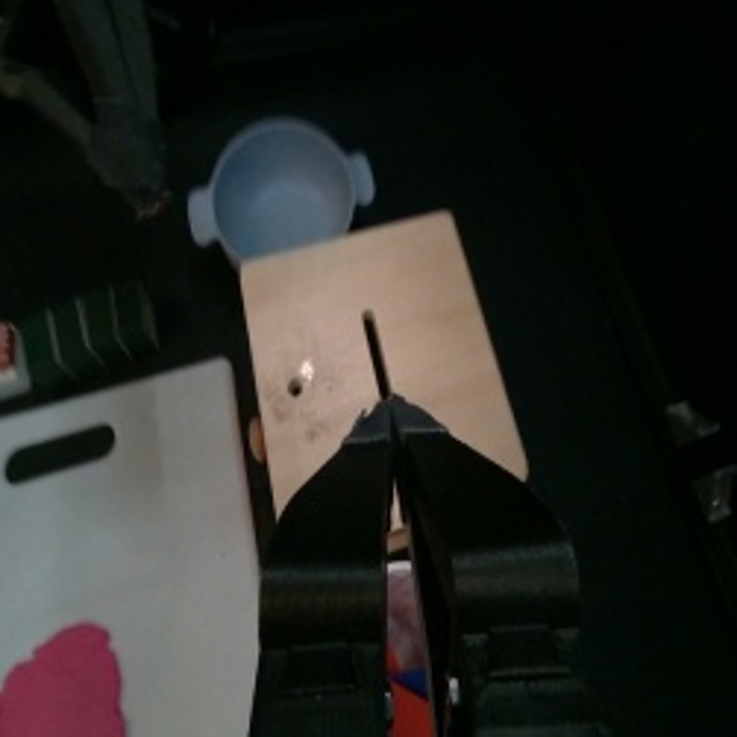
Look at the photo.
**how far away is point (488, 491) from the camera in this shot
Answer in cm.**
Approximately 8.8 cm.

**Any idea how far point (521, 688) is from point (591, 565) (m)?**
Straight line: 0.373 m.

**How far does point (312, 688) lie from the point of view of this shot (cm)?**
It's about 6.8 cm away.

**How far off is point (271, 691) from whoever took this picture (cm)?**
Roughly 6.8 cm from the viewpoint.

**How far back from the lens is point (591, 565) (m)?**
Depth: 0.388 m.

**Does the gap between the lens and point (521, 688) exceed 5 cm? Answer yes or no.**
Yes.

